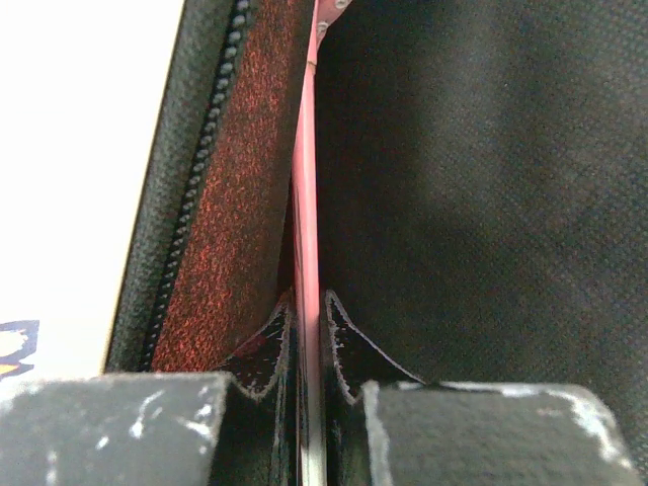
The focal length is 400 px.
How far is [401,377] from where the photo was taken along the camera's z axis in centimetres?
7.5

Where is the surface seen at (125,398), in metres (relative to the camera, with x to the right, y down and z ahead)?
(-0.016, 0.013, 0.033)

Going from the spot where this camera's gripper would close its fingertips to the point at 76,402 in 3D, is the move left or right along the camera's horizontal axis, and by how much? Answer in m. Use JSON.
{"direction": "left", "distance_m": 0.017}

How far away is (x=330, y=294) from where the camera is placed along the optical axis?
0.137m

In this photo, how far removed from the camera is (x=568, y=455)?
0.030 m

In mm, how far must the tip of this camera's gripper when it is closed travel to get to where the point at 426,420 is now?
118

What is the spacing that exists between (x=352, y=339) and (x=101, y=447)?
71 millimetres

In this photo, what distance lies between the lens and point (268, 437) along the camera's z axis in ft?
0.167

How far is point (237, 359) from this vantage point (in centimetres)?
8.4

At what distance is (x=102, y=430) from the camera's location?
31mm

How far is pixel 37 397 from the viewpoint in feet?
0.107

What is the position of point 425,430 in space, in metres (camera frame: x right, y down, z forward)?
(0.008, 0.015, 0.031)

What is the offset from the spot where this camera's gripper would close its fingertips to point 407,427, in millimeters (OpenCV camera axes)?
(10, -6, -118)

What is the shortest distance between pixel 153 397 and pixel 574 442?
34 millimetres

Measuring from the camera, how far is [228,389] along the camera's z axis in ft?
0.109

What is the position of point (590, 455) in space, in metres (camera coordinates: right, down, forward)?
(0.021, 0.016, 0.030)

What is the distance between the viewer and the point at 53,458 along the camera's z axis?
0.030 metres

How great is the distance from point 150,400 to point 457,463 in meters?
0.025
